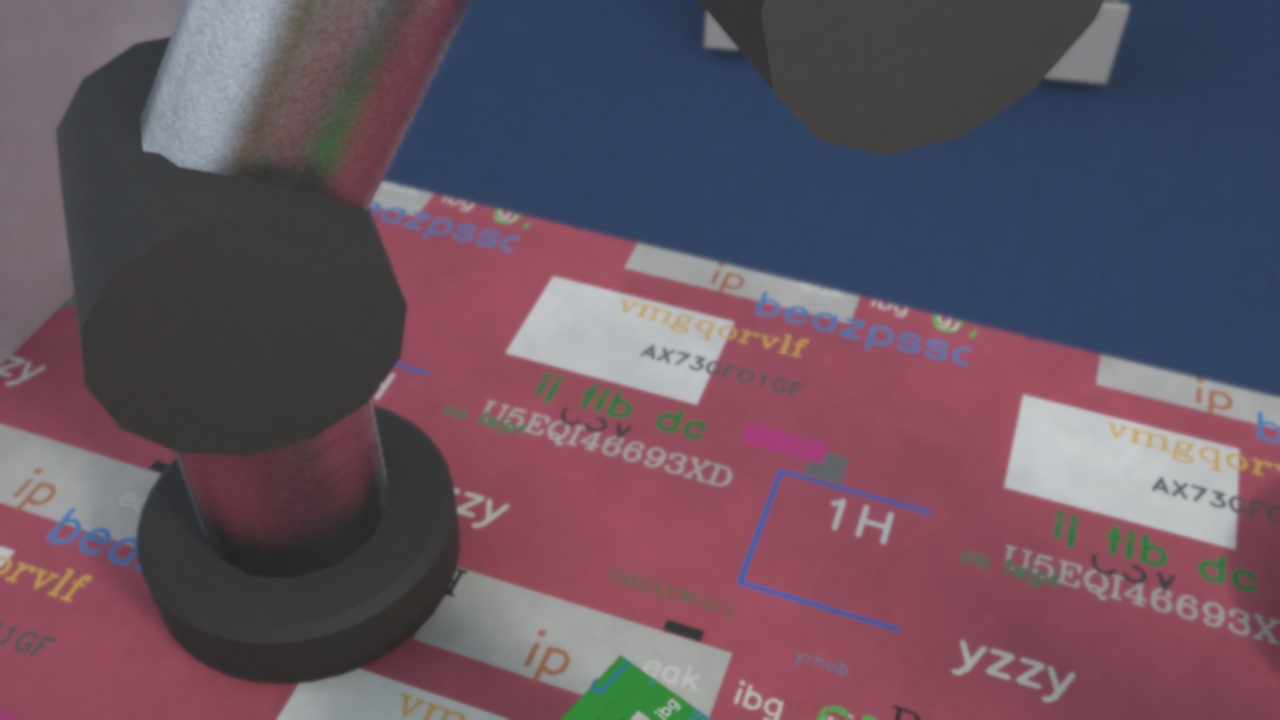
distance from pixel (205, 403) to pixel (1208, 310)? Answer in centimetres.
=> 143.0 centimetres
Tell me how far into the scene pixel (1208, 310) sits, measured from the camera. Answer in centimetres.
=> 155.4 centimetres
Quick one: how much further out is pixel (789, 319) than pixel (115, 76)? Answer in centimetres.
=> 22.8 centimetres
